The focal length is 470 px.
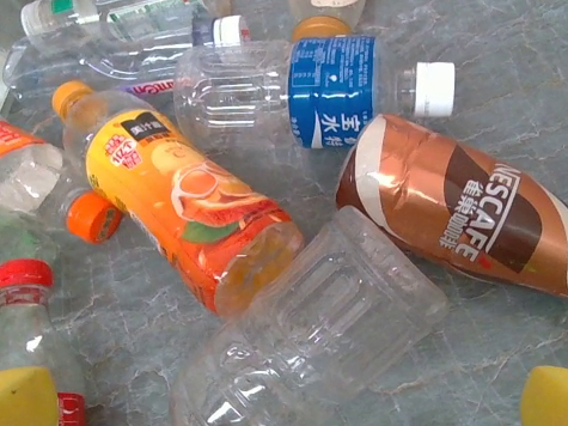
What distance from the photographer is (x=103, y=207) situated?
0.954 ft

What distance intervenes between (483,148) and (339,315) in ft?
0.512

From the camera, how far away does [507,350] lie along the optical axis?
22.6 centimetres

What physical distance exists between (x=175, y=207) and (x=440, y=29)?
22.5cm

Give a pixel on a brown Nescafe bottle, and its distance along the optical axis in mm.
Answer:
[486,218], 200 mm

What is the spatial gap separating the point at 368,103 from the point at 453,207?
0.076m

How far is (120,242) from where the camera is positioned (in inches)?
12.14

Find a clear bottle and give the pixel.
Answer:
(306, 338)

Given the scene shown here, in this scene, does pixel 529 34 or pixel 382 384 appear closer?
pixel 382 384

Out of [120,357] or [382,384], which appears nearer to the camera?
[382,384]

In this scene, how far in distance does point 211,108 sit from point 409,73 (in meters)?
0.113

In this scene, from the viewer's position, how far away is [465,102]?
293 mm

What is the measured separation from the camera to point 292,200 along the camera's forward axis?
29.2cm

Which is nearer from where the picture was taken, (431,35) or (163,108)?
(431,35)

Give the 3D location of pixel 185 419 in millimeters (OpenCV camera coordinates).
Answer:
(-41, 86, 195)

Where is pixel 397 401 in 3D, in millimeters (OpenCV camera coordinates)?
(56, 92, 228)

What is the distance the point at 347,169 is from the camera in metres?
0.222

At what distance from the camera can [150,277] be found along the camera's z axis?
0.292 meters

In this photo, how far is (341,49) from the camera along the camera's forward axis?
25.1 centimetres
